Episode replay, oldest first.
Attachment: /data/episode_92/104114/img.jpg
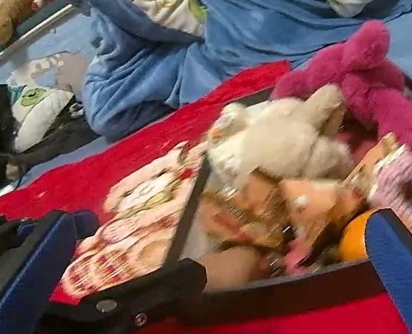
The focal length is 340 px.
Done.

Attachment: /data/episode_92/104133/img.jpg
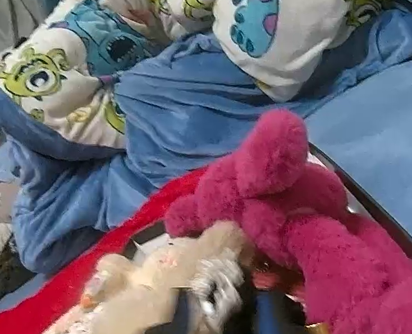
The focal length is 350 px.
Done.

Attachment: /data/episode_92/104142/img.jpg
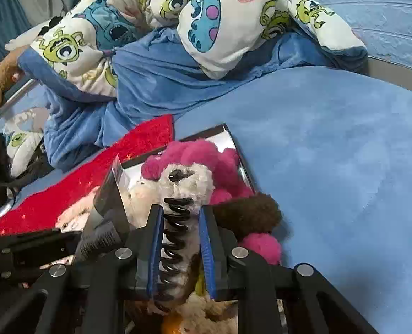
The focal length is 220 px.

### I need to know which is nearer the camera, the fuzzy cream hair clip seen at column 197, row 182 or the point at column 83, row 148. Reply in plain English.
Looks like the fuzzy cream hair clip seen at column 197, row 182.

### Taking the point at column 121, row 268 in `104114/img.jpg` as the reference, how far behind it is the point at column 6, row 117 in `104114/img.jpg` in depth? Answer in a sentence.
I'd say 35.5 in.

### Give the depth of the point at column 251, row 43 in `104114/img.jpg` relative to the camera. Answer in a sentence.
The camera is 28.3 in from the point at column 251, row 43 in `104114/img.jpg`.

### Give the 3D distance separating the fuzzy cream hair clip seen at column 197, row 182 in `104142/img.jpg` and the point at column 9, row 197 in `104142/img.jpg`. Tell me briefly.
approx 47.2 in

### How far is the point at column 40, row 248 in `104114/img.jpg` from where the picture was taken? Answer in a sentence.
The depth is 3.6 in.

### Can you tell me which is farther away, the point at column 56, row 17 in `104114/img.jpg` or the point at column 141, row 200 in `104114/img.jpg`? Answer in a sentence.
The point at column 56, row 17 in `104114/img.jpg` lies farther out.

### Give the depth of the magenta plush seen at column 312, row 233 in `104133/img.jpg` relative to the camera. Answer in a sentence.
I'd say 6.0 in.

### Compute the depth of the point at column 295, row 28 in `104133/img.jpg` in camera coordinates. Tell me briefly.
Depth: 21.3 in.

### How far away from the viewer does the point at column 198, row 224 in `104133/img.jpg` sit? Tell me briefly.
Approximately 8.2 in.

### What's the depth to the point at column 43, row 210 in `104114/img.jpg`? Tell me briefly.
23.4 in from the camera.

